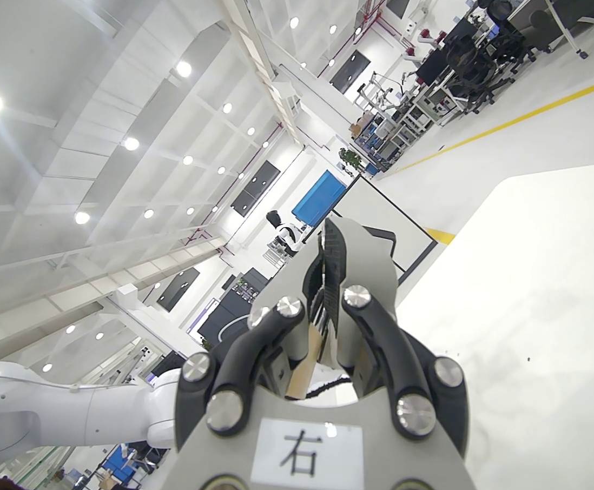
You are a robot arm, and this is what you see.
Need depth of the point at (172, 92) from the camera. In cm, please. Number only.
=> 362.0
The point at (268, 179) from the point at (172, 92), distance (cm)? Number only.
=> 339.7
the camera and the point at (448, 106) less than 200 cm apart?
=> nope
